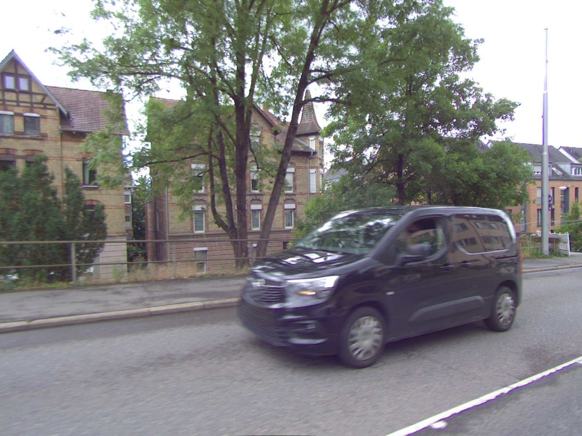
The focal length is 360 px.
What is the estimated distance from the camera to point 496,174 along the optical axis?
16.7 meters

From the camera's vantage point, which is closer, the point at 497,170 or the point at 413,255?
the point at 413,255

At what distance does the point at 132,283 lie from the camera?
24.3ft

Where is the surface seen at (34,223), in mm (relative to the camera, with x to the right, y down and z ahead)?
(-5207, 108, 7095)

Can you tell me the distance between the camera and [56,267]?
26.1ft

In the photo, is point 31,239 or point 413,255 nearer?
point 413,255

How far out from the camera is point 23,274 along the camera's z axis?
7.03 meters

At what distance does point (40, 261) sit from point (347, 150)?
1457cm

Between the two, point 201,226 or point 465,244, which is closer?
point 465,244

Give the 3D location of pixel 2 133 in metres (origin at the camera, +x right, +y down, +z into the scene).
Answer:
(-18.63, -5.22, 22.53)

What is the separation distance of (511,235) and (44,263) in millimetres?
8222

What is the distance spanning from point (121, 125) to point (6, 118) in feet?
64.2

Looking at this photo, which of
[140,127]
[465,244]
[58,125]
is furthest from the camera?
[58,125]

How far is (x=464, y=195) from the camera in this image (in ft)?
61.9

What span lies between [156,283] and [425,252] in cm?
542

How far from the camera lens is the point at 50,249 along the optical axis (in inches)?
284

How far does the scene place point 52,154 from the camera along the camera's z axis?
78.3ft

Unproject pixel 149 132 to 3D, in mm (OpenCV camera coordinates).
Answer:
(-4117, -2379, 10284)

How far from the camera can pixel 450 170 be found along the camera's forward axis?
47.8ft

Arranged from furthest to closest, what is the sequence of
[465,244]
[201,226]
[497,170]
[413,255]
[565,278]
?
[201,226], [497,170], [565,278], [465,244], [413,255]

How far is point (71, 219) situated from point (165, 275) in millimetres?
2412

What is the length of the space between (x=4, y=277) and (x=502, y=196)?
19.1 m

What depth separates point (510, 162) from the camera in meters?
18.9
